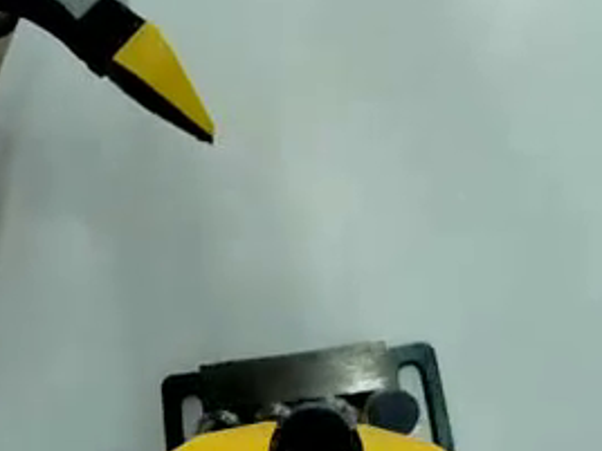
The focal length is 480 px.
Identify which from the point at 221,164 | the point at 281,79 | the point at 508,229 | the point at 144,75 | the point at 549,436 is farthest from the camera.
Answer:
the point at 281,79

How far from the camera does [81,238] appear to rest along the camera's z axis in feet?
0.880

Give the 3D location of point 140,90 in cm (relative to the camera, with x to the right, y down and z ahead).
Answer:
(-5.9, -4.9, 16.3)

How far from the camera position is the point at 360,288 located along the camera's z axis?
9.88 inches

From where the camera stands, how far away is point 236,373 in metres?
0.190

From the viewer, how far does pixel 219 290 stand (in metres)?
0.253

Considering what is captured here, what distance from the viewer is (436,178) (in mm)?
278

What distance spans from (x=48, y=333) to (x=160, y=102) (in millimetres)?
164

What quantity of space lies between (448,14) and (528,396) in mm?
288

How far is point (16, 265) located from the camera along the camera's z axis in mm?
261

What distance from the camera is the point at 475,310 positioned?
242mm

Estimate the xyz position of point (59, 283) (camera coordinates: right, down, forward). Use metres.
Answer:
(-0.143, 0.036, 0.256)

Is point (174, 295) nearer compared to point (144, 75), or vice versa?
point (144, 75)

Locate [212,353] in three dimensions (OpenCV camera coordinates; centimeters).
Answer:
(-4.6, 6.7, 23.8)

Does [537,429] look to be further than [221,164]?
No

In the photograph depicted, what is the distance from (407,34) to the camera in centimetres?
33.3

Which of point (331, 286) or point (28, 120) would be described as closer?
point (331, 286)

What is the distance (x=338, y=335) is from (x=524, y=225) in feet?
0.422

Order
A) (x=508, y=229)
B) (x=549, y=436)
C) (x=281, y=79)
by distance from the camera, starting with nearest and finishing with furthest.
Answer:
(x=549, y=436)
(x=508, y=229)
(x=281, y=79)

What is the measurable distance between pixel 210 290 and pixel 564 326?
0.199m

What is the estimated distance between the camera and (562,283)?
245 mm

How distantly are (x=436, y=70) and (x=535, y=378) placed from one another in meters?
0.215

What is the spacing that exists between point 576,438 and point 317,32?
0.321m
